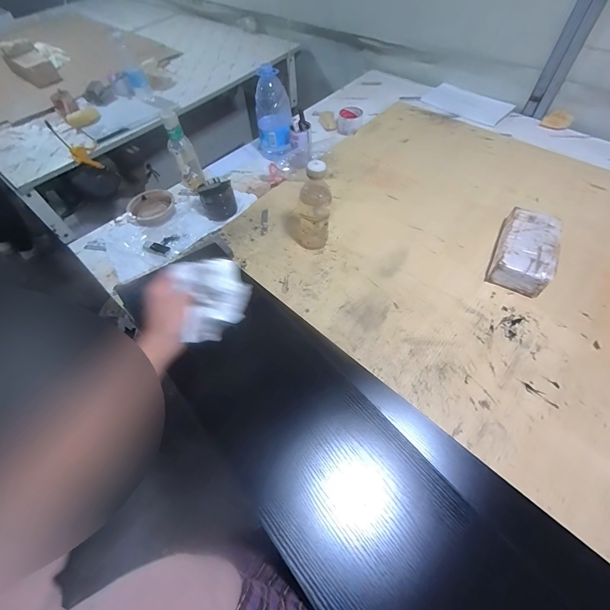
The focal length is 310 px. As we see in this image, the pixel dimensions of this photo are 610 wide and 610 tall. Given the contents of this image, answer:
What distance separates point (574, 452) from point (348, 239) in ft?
1.98

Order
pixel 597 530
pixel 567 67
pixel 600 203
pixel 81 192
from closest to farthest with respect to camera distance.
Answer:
pixel 597 530 < pixel 600 203 < pixel 567 67 < pixel 81 192

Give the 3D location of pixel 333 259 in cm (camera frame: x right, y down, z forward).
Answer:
(7.0, -11.2, 76.9)

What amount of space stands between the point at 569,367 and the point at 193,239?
898mm

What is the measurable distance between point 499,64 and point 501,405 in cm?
123.0

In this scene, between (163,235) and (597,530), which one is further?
(163,235)

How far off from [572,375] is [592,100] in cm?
99.7

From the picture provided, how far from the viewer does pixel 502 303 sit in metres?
0.68

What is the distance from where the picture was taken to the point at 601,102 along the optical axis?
1.01m

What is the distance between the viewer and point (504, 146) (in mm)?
994

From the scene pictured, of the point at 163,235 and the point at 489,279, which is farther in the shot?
the point at 163,235

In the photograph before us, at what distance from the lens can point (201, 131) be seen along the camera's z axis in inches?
77.41

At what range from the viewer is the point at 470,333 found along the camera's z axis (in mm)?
644

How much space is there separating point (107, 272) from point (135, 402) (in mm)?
530

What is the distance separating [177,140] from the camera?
0.88 m

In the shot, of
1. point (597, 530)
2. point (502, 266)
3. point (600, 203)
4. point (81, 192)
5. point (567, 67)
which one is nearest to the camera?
point (597, 530)

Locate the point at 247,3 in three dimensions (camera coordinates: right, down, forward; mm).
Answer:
(-295, -1552, 1608)

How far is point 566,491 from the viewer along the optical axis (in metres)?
0.49

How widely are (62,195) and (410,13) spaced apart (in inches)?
61.38

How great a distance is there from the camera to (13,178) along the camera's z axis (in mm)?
1068

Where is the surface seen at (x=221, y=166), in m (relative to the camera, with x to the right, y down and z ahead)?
(-0.289, -0.480, 1.084)

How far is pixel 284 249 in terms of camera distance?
0.80m

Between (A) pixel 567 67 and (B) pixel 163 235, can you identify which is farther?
(A) pixel 567 67
